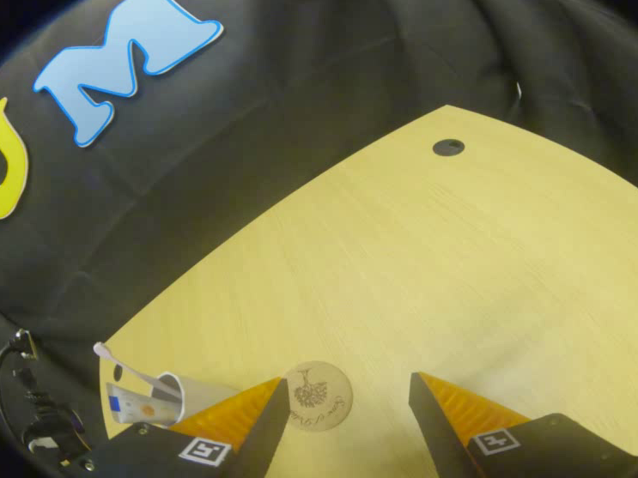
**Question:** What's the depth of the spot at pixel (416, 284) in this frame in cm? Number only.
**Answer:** 27.5

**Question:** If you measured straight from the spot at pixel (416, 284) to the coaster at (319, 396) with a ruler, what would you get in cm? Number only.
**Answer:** 16.3

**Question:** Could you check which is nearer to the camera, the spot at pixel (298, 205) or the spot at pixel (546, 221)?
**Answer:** spot at pixel (546, 221)

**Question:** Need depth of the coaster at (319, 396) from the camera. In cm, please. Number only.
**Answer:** 23.6

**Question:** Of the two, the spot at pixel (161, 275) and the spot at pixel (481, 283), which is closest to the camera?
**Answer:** spot at pixel (481, 283)

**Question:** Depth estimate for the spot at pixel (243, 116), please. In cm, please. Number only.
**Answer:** 41.7

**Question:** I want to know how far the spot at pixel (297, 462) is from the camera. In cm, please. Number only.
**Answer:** 19.1

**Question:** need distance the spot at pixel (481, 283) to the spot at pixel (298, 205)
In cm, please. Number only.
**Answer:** 31.5

